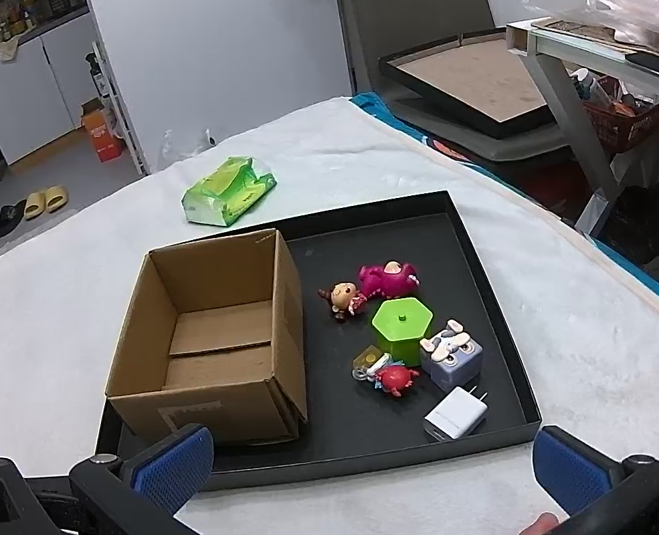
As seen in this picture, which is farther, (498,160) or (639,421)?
(498,160)

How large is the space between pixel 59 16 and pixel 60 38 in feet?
0.700

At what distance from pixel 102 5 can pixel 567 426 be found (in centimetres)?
170.4

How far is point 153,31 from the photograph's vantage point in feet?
4.878

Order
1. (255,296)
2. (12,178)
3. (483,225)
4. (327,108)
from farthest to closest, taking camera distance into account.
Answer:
(12,178) → (327,108) → (483,225) → (255,296)

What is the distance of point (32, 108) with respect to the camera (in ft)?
7.538

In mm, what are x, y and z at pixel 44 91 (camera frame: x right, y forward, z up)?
(-1567, 2286, 983)

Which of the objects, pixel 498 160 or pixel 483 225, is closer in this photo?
pixel 483 225

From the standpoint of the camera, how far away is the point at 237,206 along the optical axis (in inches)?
28.00

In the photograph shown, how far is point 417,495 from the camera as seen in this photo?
35.3 centimetres

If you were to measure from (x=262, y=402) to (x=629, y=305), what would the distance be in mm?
370

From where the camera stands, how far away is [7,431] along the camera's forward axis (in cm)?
47.8

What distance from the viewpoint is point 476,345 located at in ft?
1.356

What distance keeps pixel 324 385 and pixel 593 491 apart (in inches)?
14.78

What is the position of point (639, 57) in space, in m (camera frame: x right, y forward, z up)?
(0.322, 0.421, 0.233)

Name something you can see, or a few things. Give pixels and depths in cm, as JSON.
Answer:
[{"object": "white charger", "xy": [456, 415], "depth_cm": 38.3}, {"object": "green hexagonal pot", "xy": [401, 327], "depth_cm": 43.2}, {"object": "small doll", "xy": [344, 298], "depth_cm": 50.0}, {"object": "purple cube", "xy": [451, 358], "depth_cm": 40.8}, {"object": "red toy", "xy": [395, 378], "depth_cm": 41.8}]

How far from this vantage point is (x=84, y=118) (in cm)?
204.8

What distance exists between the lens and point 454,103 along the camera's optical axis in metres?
0.822
